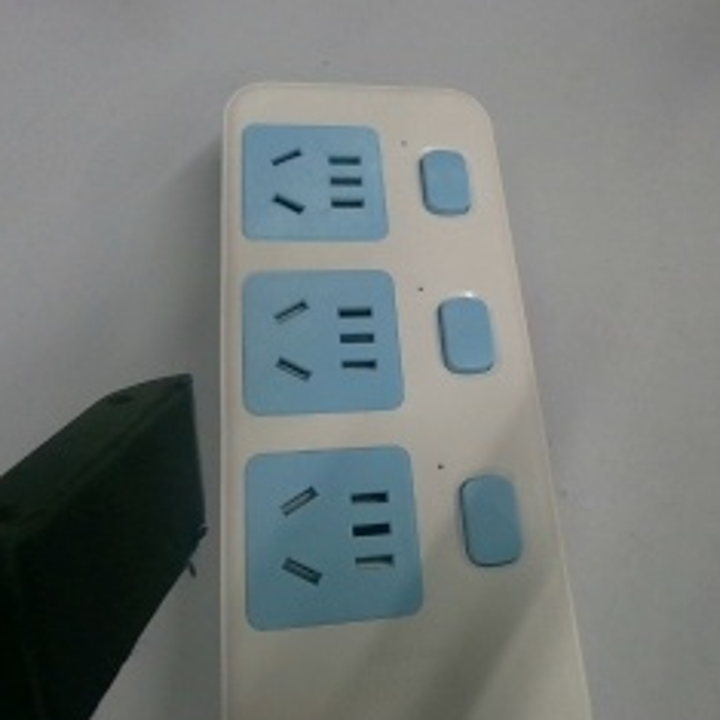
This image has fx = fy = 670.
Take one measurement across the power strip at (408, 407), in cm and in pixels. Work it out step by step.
Actual span ≈ 7.0 cm
Opposite edges: (225, 407), (537, 407)
Span in the image = 537 − 225 = 312 px
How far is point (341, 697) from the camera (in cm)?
12.7
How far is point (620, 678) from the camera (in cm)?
16.4
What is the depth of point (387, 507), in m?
0.14
